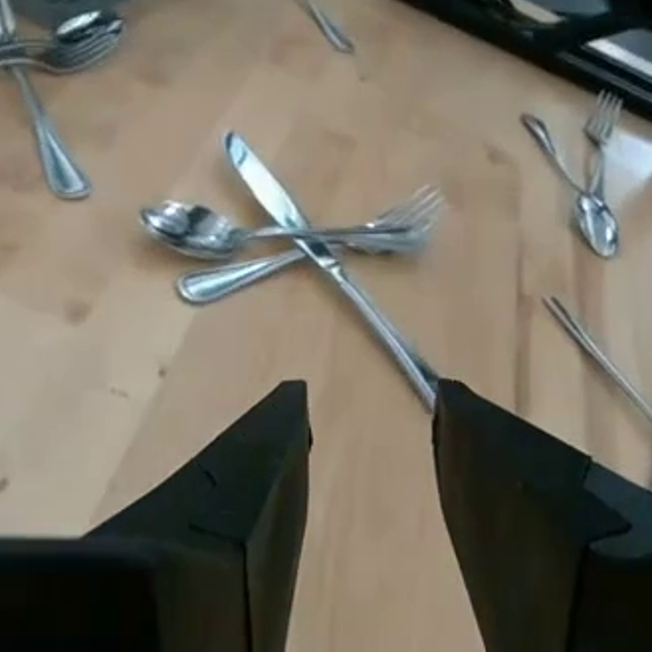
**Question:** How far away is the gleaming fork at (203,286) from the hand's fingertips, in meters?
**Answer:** 0.251

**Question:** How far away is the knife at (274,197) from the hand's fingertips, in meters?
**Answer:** 0.305

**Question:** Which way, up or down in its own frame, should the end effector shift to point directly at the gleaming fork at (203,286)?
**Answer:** down

